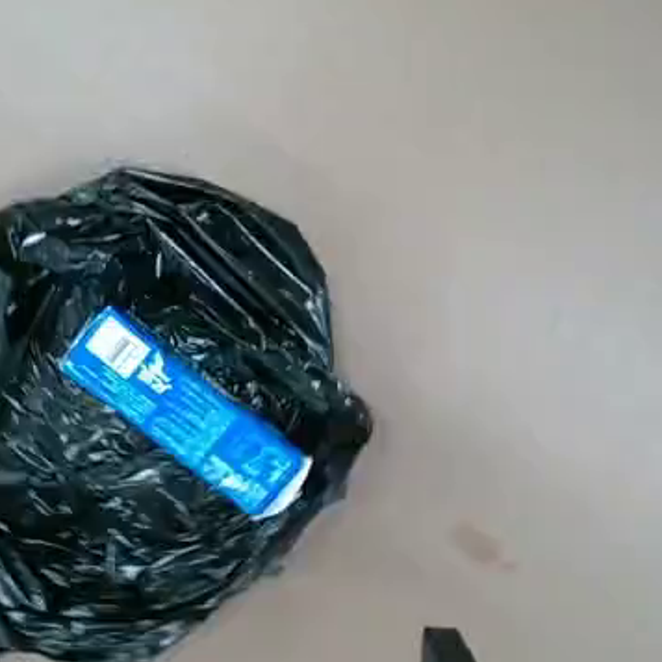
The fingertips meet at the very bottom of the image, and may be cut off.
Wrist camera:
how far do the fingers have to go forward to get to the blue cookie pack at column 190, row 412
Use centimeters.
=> Looking down the gripper's axis, the fingertips are behind the blue cookie pack at column 190, row 412 by 33.6 centimeters.
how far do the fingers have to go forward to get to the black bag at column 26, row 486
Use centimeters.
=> Looking down the gripper's axis, the fingertips are behind the black bag at column 26, row 486 by 40.0 centimeters.
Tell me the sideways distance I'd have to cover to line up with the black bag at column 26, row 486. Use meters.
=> Compared with the fingertips, the black bag at column 26, row 486 sits off to the side by 0.175 meters to the left.
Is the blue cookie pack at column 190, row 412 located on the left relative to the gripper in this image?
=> yes
